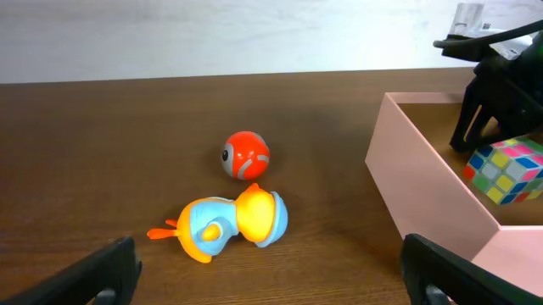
Question: Which arrow key, left or right, moves a cursor on this image from the colourful cube at pixel (502, 170) toward the orange-and-blue duck toy?
Answer: Left

Question: If you traced a finger across the picture starting from its right side, would it hit the colourful cube at pixel (502, 170) after the orange-and-blue duck toy?
Answer: No

